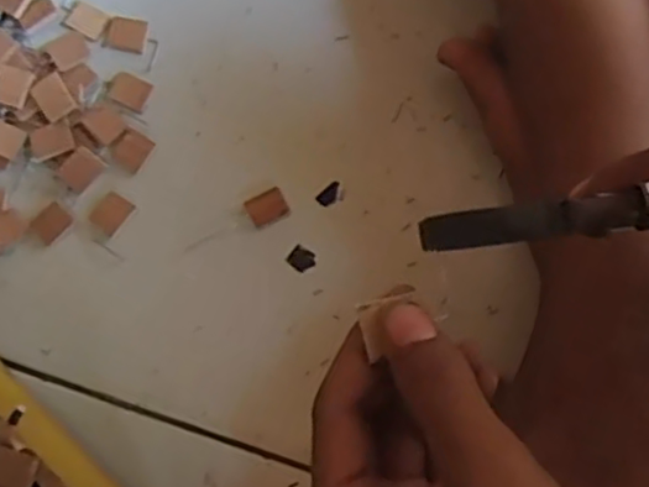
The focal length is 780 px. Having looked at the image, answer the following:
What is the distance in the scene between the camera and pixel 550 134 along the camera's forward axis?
42.1cm

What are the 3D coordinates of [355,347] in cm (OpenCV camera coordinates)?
(1.0, 3.4, 25.7)

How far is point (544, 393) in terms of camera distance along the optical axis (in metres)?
0.373

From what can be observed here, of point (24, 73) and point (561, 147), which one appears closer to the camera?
point (561, 147)

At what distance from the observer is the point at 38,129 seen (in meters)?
0.506

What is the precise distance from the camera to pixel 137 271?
49.5 centimetres

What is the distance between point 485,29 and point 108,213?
261mm

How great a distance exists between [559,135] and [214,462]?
277mm

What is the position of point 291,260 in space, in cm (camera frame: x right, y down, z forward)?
(-2.0, 1.0, 48.9)

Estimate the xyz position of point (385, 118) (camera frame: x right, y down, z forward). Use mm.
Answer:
(39, -80, 499)

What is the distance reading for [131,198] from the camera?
1.645 ft

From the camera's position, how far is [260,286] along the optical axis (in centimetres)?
48.8

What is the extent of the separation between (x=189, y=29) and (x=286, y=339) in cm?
21.0

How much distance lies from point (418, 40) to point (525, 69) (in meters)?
0.102

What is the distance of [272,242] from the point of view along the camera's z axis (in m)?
0.491

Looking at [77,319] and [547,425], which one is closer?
[547,425]

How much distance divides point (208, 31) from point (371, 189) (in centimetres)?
14.9

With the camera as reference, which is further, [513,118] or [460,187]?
[460,187]

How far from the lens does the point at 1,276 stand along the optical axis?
501mm

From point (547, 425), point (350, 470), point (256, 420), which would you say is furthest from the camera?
point (256, 420)

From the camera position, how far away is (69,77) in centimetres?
51.3

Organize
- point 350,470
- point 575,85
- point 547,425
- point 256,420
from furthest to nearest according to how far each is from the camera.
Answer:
point 256,420
point 575,85
point 547,425
point 350,470

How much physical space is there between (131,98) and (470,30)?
219mm
